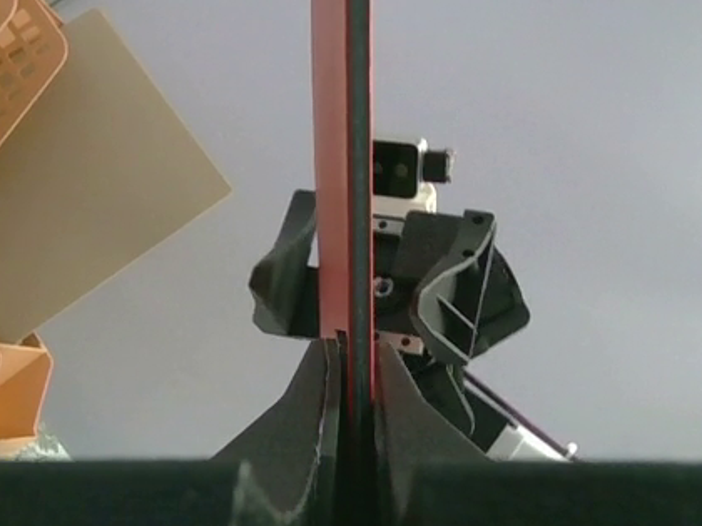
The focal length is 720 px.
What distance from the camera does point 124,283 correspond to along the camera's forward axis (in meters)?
0.857

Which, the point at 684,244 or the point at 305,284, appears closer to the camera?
the point at 305,284

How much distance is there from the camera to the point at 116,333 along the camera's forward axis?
2.809ft

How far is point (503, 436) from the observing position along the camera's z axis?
517 mm

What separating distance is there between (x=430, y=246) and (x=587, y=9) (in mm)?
535

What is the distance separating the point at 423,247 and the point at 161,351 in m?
0.492

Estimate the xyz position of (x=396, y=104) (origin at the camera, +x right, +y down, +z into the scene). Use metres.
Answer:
(0.055, -0.189, 0.851)

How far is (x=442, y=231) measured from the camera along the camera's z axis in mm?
468

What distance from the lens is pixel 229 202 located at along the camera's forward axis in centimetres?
86.1

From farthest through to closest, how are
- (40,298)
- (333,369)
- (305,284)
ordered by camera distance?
(40,298) → (305,284) → (333,369)

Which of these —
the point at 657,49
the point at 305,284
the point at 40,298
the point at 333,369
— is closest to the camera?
the point at 333,369

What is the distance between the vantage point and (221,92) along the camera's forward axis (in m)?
0.861

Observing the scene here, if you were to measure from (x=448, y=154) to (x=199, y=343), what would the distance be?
46.6cm

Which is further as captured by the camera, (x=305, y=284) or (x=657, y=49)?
(x=657, y=49)

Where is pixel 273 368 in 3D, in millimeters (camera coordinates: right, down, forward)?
(-94, 128, 883)

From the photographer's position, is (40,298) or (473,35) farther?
(473,35)

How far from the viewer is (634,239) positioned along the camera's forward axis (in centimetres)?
84.5

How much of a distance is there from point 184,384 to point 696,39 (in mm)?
738

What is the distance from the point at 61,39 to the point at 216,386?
42.5 centimetres

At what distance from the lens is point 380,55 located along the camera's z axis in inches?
33.51

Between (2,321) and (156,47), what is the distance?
389 millimetres

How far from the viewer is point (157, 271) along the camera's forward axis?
858mm

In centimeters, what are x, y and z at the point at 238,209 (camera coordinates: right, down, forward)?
(-13.4, -6.4, 86.2)
